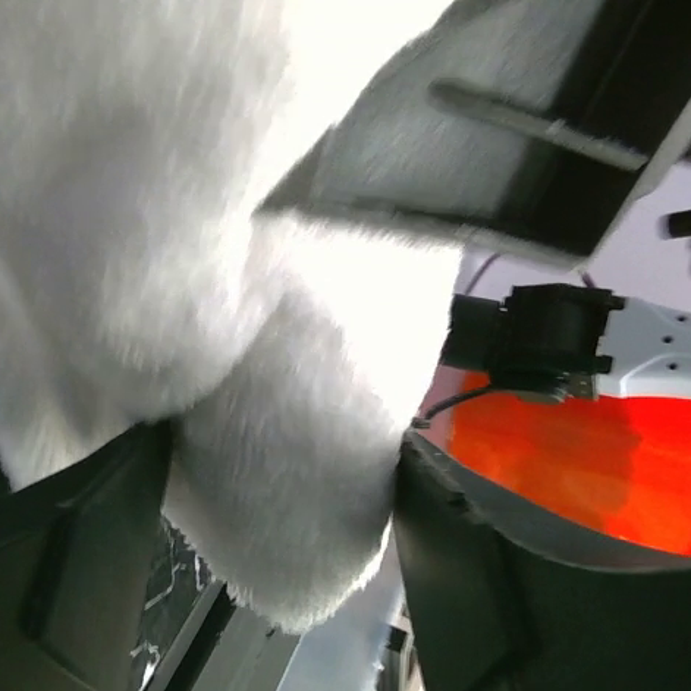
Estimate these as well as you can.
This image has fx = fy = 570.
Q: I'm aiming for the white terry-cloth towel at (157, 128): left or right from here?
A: left
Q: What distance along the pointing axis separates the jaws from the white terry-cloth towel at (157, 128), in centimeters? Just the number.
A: 0.9
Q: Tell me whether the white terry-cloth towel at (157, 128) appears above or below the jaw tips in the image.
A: above
